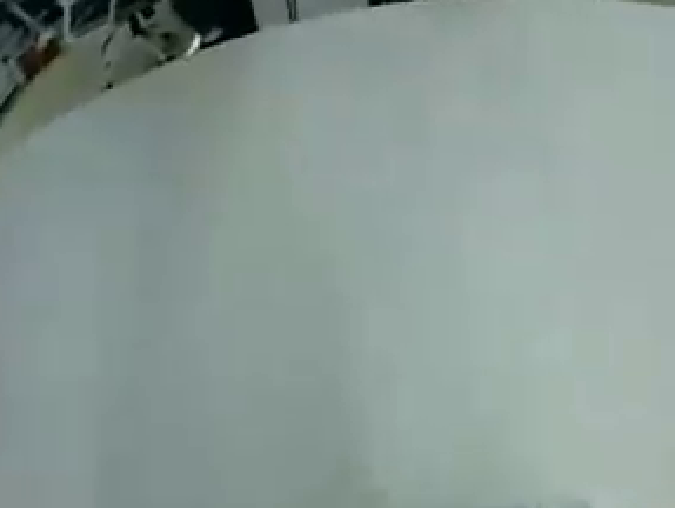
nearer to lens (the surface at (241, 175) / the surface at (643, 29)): the surface at (241, 175)
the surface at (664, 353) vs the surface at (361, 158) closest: the surface at (664, 353)
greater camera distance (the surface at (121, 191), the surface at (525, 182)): the surface at (121, 191)
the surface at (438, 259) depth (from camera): 169 mm
